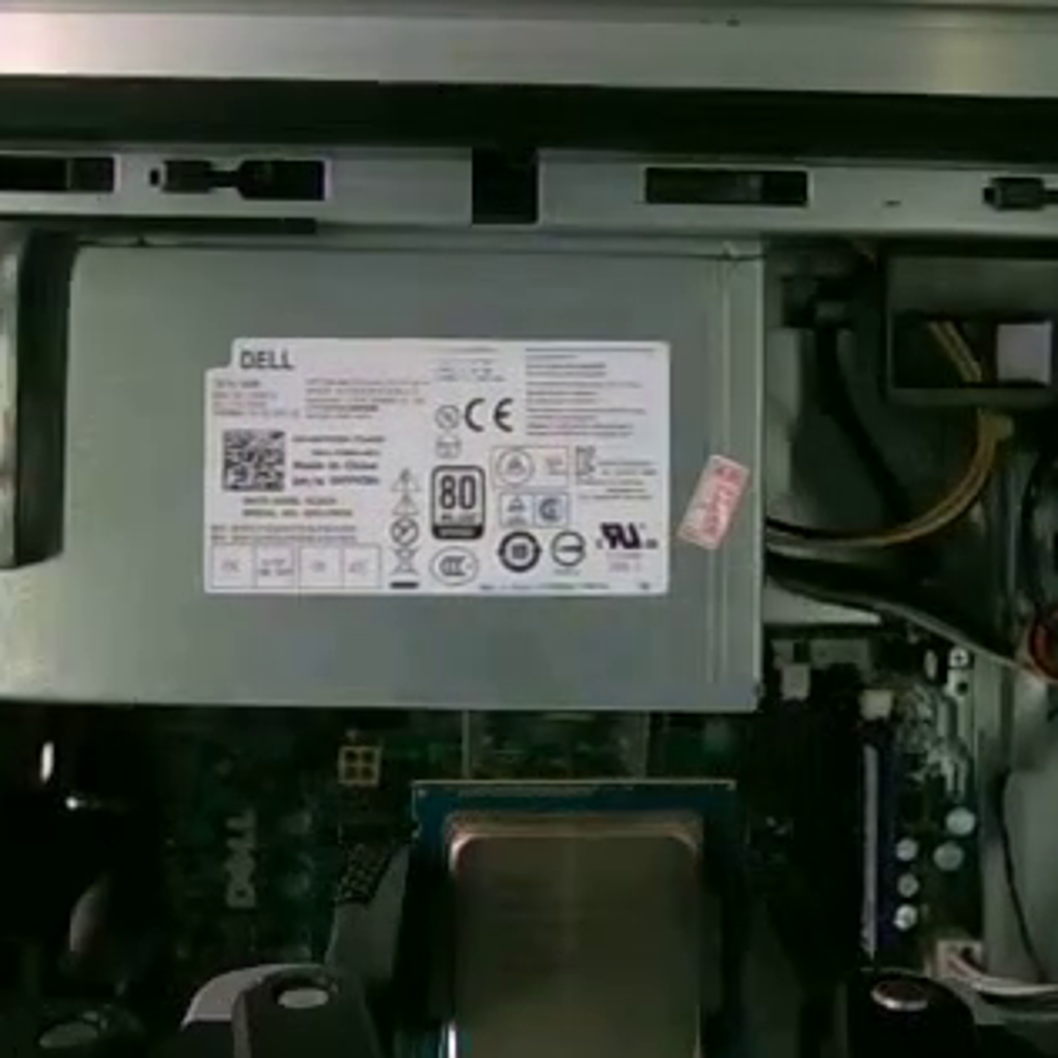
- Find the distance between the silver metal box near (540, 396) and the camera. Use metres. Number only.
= 0.223
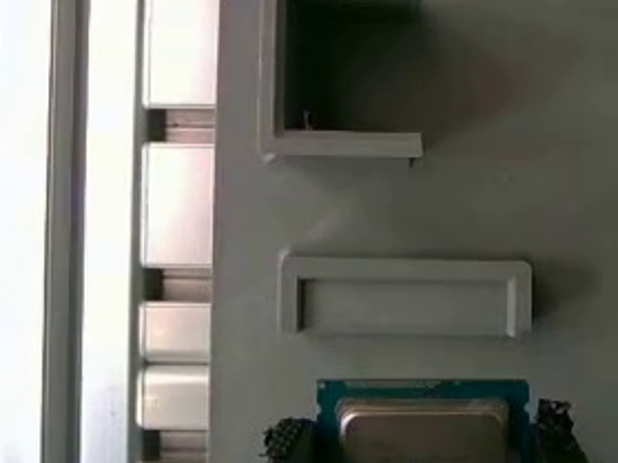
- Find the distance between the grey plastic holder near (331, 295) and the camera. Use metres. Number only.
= 0.205
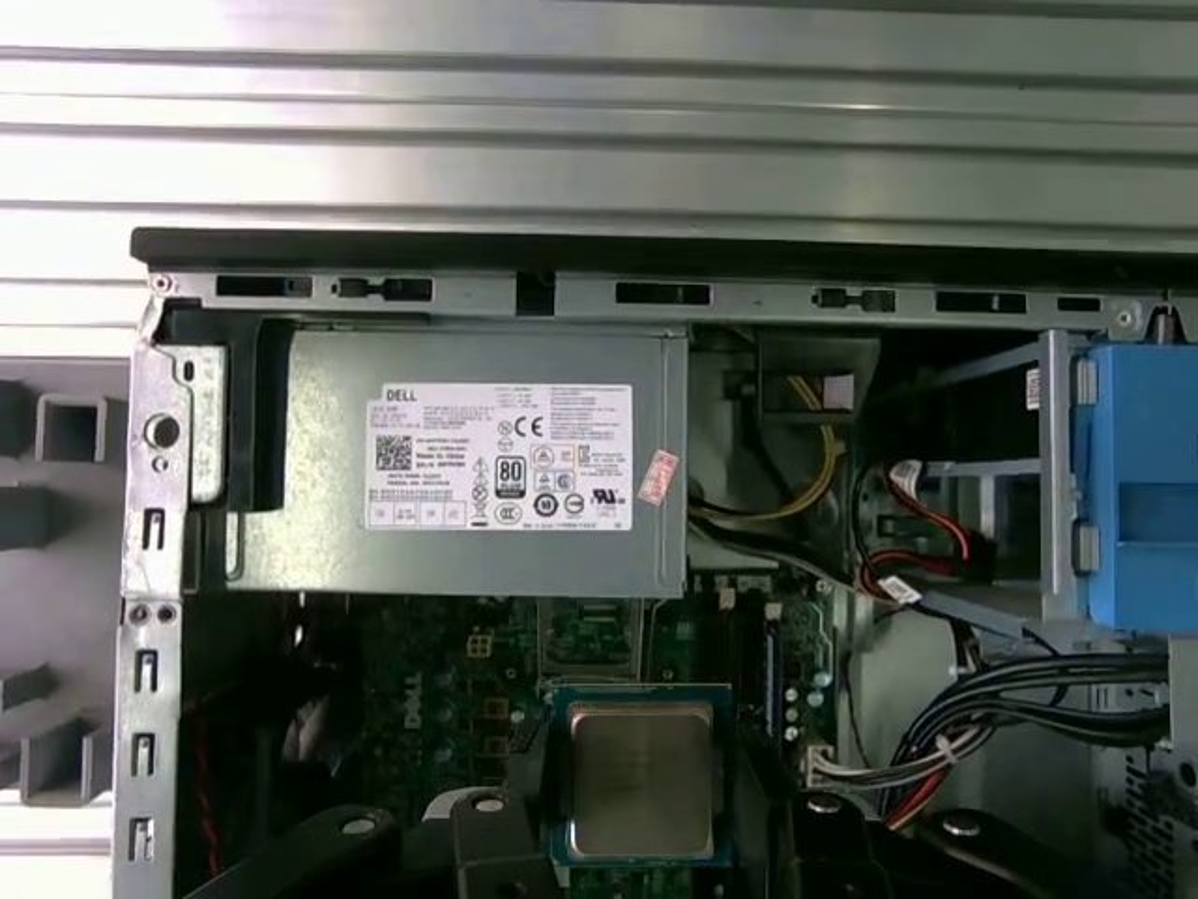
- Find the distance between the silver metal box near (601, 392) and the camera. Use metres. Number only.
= 0.218
